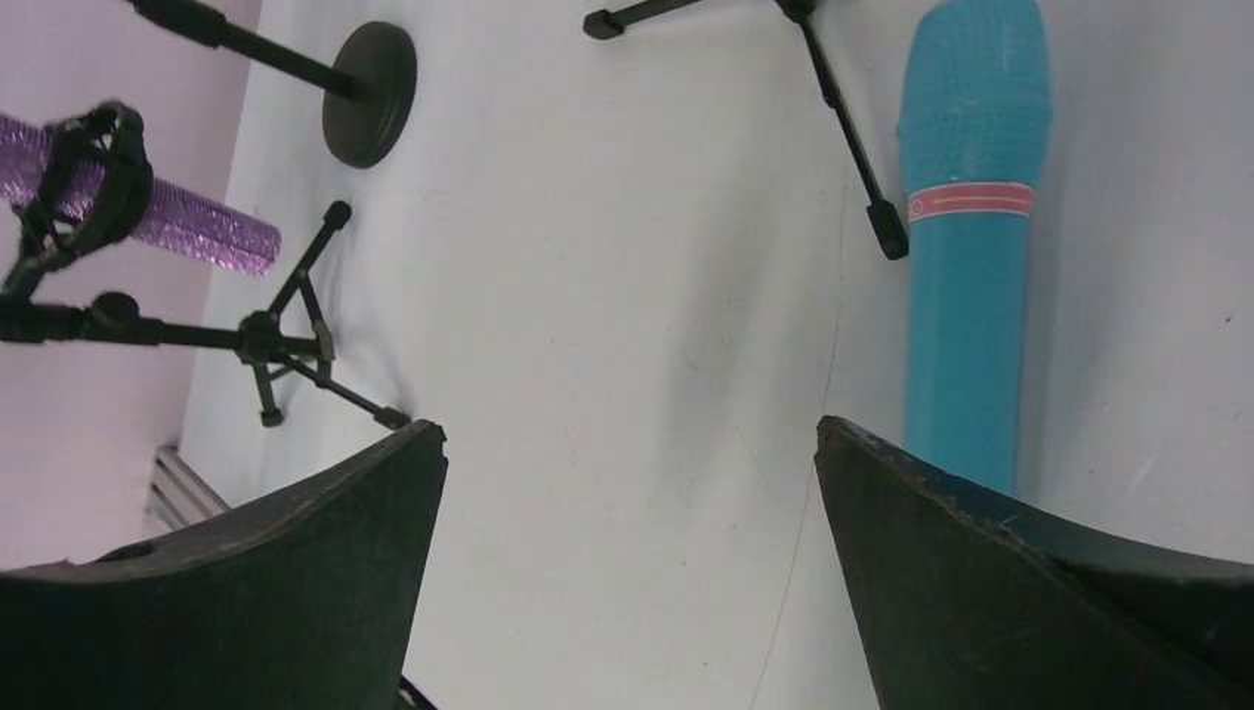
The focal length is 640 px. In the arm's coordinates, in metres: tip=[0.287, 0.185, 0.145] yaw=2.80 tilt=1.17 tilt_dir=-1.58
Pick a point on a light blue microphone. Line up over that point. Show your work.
Light blue microphone: pixel (978, 111)
Where the gripper would land: (837, 444)
Error right in the picture ≈ 0.067 m
Error up in the picture ≈ 0.097 m
Picture right, in the arm's axes = (cos(yaw), sin(yaw)) = (cos(2.80), sin(2.80)) = (-0.942, 0.335)
Picture up, in the arm's axes = (-sin(yaw), cos(yaw)) = (-0.335, -0.942)
Move = error right × picture right + error up × picture up = 0.067 × (-0.942, 0.335) + 0.097 × (-0.335, -0.942) = (-0.096, -0.069) m
Target = tip + move = (0.287, 0.185) + (-0.096, -0.069) = (0.191, 0.116) m
Distance to move = √((-0.096)² + (-0.069)²) = 0.118 m
Lined up before moving (within 0.02 m)? 0.118 ≥ 0.02, so no
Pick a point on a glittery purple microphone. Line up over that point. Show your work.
Glittery purple microphone: pixel (190, 225)
Where the gripper would land: (837, 444)
Error right in the picture ≈ -0.328 m
Error up in the picture ≈ 0.132 m
Picture right, in the arm's axes = (cos(yaw), sin(yaw)) = (cos(2.80), sin(2.80)) = (-0.942, 0.335)
Picture up, in the arm's axes = (-sin(yaw), cos(yaw)) = (-0.335, -0.942)
Move = error right × picture right + error up × picture up = -0.328 × (-0.942, 0.335) + 0.132 × (-0.335, -0.942) = (0.265, -0.234) m
Target = tip + move = (0.287, 0.185) + (0.265, -0.234) = (0.552, -0.049) m
Distance to move = √(0.265² + (-0.234)²) = 0.354 m
Lined up before moving (within 0.02 m)? 0.354 ≥ 0.02, so no
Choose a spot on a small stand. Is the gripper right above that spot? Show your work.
Small stand: pixel (367, 85)
Where the gripper would land: (837, 444)
Error right in the picture ≈ -0.324 m
Error up in the picture ≈ 0.270 m
Picture right, in the arm's axes = (cos(yaw), sin(yaw)) = (cos(2.80), sin(2.80)) = (-0.942, 0.335)
Picture up, in the arm's axes = (-sin(yaw), cos(yaw)) = (-0.335, -0.942)
Move = error right × picture right + error up × picture up = -0.324 × (-0.942, 0.335) + 0.270 × (-0.335, -0.942) = (0.215, -0.363) m
Target = tip + move = (0.287, 0.185) + (0.215, -0.363) = (0.502, -0.178) m
Distance to move = √(0.215² + (-0.363)²) = 0.422 m
Lined up (within 0.02 m)? 0.422 ≥ 0.02, so no
